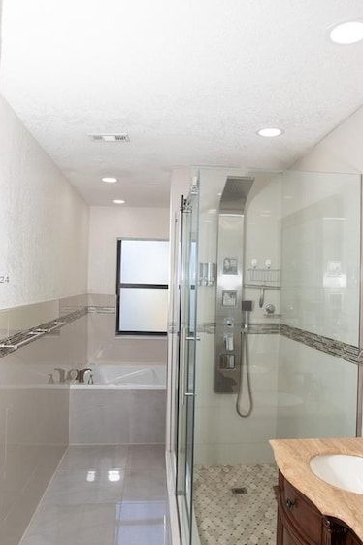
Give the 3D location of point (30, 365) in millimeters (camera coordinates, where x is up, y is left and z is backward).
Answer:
(-602, 968, -2839)

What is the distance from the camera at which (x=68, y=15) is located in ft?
5.17

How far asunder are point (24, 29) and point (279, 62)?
1011 millimetres

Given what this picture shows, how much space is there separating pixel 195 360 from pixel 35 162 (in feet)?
5.53

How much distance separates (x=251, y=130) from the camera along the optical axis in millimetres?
2661

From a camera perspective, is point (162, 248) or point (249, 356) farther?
point (162, 248)

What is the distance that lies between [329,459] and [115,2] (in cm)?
187

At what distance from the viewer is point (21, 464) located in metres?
2.70

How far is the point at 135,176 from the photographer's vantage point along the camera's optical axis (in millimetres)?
3856

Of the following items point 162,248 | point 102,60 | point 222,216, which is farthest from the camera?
point 162,248

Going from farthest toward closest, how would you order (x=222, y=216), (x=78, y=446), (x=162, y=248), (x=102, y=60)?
(x=162, y=248) → (x=78, y=446) → (x=222, y=216) → (x=102, y=60)

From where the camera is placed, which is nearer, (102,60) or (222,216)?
(102,60)

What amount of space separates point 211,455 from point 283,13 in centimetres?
244

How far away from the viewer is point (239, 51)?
1.77 m

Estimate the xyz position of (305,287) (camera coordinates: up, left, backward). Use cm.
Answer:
(-9, -76, -266)

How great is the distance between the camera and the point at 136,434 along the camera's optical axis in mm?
4186

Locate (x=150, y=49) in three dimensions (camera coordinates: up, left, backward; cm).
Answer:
(90, 12, -178)

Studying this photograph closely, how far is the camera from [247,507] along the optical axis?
261cm

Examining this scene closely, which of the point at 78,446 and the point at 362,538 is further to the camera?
the point at 78,446

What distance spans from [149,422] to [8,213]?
2.55 metres

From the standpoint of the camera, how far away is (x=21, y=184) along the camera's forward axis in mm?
2684

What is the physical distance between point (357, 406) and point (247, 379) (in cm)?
81

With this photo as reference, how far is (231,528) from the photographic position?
2.41 m
